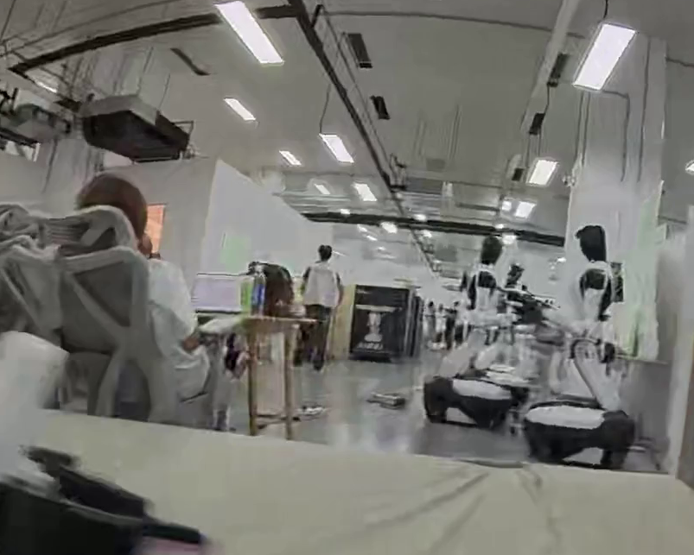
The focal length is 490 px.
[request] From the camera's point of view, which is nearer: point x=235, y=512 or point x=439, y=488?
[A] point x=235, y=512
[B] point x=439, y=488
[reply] A
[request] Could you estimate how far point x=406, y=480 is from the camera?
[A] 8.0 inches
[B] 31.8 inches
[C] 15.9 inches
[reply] B
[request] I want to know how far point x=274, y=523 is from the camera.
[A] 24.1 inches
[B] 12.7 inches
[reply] A
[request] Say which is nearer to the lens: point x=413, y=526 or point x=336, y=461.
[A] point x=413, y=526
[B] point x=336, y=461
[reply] A
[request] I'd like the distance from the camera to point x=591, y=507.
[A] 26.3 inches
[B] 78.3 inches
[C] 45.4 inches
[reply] A
